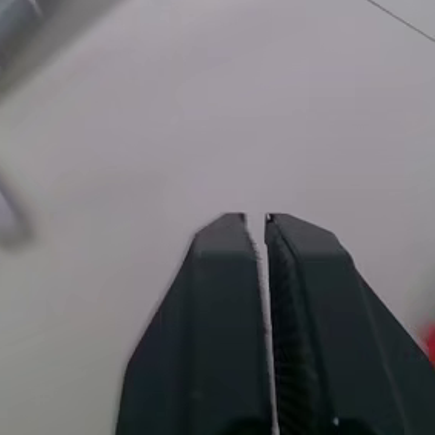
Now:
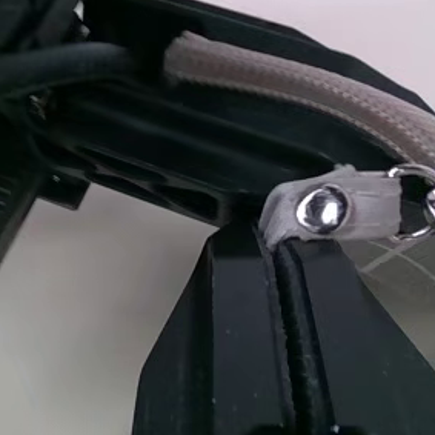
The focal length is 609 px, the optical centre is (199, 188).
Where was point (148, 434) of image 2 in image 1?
on the gripper
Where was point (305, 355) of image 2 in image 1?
on the gripper
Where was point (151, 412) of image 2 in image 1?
on the gripper
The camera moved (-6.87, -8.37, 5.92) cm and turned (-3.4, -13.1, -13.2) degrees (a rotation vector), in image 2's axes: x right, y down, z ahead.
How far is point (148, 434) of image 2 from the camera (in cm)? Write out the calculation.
Match in image 1: it moves with the camera, so can't triangulate
Depth by eye ≈ 6.0 cm
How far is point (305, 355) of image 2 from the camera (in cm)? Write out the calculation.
Match in image 1: it moves with the camera, so can't triangulate
Depth by eye ≈ 6.4 cm
